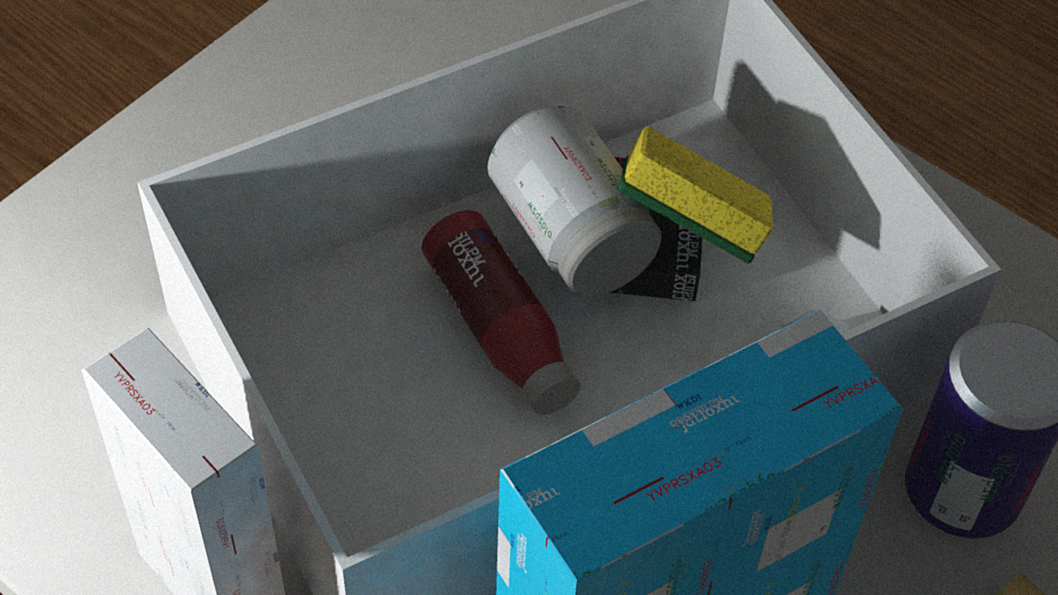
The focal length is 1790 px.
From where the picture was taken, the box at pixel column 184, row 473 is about 79cm away.
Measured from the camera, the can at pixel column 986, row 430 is 90cm away.
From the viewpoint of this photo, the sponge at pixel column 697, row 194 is 99cm away.
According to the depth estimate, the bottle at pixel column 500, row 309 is 101cm from the camera.
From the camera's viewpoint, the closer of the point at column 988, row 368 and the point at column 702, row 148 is the point at column 988, row 368.
